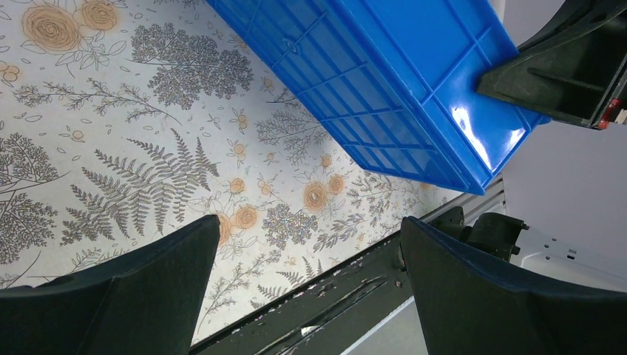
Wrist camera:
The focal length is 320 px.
Only counting the approach direction, the container at [379, 62] is forward of the fingertip plane by ten centimetres.
To line the gripper up with the container at [379, 62], it needs to move four centimetres to the right.
